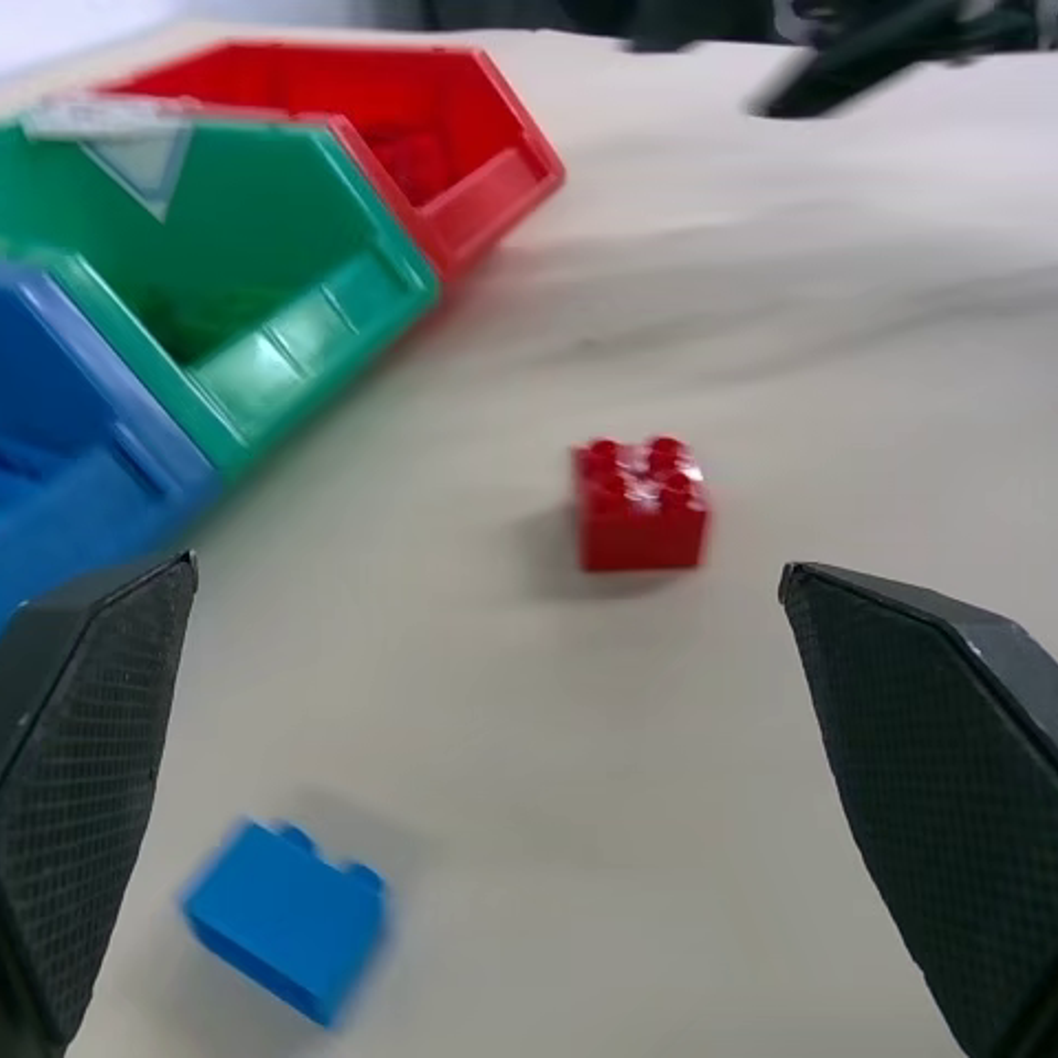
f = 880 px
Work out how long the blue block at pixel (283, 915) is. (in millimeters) 33
